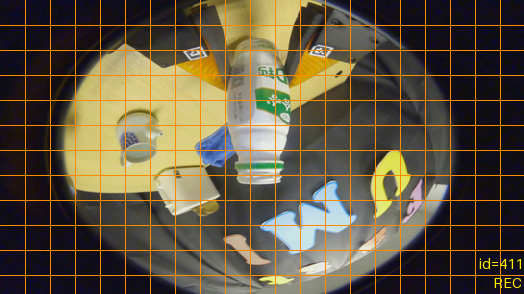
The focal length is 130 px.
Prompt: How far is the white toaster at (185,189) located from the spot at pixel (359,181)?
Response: 687 mm.

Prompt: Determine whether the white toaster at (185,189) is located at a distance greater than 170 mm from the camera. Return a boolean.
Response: True

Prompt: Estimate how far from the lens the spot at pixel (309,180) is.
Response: 462 mm.

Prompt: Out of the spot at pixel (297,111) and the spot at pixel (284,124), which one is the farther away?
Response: The spot at pixel (297,111).

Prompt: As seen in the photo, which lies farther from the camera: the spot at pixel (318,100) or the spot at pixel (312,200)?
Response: The spot at pixel (318,100).

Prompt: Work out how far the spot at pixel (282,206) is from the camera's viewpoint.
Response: 456 mm.

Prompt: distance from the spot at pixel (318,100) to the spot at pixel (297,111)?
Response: 121 mm.

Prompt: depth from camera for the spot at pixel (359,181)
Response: 423 mm.

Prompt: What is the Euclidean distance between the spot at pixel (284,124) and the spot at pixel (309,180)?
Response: 435 mm.

